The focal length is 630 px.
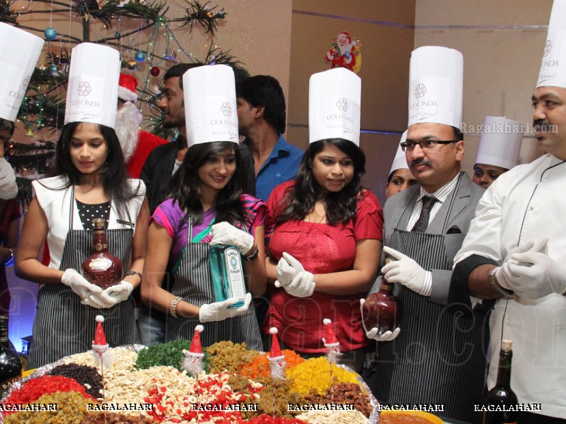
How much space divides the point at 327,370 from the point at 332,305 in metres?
0.74

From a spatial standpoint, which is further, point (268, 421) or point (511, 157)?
point (511, 157)

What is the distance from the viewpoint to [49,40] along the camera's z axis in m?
4.35

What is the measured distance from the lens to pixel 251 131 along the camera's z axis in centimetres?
365

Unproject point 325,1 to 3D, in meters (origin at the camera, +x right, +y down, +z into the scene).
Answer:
(0.34, -1.70, 5.13)

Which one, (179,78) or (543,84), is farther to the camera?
(179,78)

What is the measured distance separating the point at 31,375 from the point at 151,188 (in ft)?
4.92

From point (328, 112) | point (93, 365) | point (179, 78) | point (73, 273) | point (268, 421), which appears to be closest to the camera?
point (268, 421)

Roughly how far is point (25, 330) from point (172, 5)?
2.61 metres

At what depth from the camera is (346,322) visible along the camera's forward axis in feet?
8.46

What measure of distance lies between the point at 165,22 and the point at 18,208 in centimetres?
184

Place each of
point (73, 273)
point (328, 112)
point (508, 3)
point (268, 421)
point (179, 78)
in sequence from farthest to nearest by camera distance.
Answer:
point (508, 3) → point (179, 78) → point (328, 112) → point (73, 273) → point (268, 421)

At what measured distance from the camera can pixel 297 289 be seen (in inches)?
95.3

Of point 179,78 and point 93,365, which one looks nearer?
point 93,365

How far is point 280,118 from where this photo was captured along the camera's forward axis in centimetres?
370

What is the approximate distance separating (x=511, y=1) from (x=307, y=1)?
1.53 meters

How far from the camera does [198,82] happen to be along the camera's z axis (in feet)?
8.83

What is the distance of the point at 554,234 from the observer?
200 centimetres

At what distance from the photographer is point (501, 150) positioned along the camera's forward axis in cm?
396

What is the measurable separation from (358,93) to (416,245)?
0.77 metres

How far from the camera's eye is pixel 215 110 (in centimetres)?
263

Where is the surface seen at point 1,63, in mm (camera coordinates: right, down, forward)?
(-1123, -595, 2496)

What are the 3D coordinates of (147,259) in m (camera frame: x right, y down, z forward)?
(-0.54, 0.19, 2.48)
